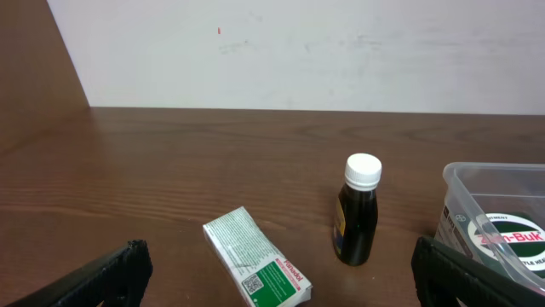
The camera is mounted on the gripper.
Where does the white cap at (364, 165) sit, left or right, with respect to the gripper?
Right

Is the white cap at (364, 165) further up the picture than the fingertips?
Yes

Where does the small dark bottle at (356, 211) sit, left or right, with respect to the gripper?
Right

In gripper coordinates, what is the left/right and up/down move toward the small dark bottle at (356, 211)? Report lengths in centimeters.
Right 7.2 cm, down 8.1 cm

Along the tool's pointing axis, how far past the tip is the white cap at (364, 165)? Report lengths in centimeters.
13.3 cm

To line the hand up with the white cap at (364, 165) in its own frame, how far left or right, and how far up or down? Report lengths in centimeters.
Right 7.5 cm, down 3.8 cm

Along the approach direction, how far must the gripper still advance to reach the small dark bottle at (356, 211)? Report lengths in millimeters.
126 mm

